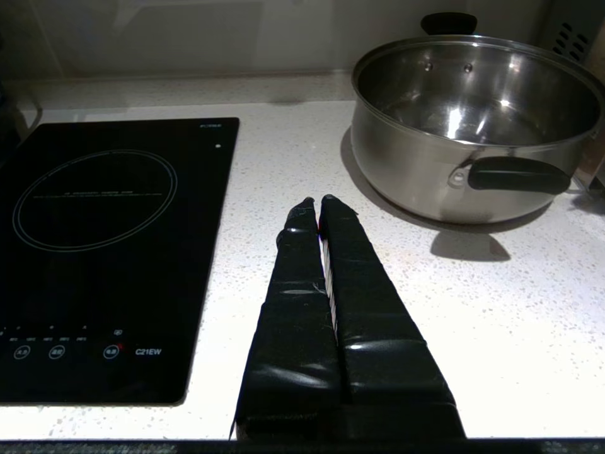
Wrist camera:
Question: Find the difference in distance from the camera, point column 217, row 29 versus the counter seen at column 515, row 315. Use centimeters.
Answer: The depth gap between the counter seen at column 515, row 315 and the farther point column 217, row 29 is 21.9 cm.

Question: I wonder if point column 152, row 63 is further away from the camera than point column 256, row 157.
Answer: yes

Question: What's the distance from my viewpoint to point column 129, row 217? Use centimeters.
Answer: The distance from the camera to point column 129, row 217 is 43.4 cm.

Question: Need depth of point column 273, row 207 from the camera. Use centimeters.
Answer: The camera sees point column 273, row 207 at a depth of 44.7 cm.

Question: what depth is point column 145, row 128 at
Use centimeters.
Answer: By my estimate, point column 145, row 128 is 56.8 cm from the camera.

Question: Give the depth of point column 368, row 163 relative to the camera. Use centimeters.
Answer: Point column 368, row 163 appears at a camera distance of 42.4 cm.

